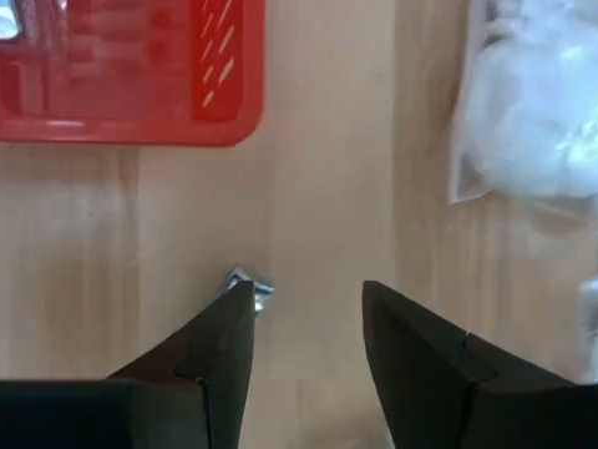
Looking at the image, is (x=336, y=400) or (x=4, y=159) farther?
(x=336, y=400)

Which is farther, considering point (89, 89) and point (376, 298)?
point (89, 89)

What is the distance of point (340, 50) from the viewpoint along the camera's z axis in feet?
0.479

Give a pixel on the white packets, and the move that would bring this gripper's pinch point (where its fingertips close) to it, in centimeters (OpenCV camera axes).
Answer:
(561, 101), offset (8.3, -6.1, 2.9)

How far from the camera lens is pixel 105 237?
12.8 centimetres

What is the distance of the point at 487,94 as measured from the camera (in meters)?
0.138

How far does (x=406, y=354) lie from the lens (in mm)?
79

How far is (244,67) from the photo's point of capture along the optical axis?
0.085 meters

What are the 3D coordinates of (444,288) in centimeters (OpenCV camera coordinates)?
(5.6, 2.5, 15.8)

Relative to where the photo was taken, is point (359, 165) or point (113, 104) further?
point (359, 165)

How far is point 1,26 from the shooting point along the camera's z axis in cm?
11.5

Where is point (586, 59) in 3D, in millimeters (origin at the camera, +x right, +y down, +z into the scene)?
(100, -57, 145)

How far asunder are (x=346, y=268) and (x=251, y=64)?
0.085 m

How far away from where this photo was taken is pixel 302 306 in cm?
14.5

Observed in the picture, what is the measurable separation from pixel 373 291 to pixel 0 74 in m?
0.126

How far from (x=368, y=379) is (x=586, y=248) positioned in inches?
4.21

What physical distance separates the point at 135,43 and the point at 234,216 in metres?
0.065

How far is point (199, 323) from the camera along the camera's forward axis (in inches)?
3.02
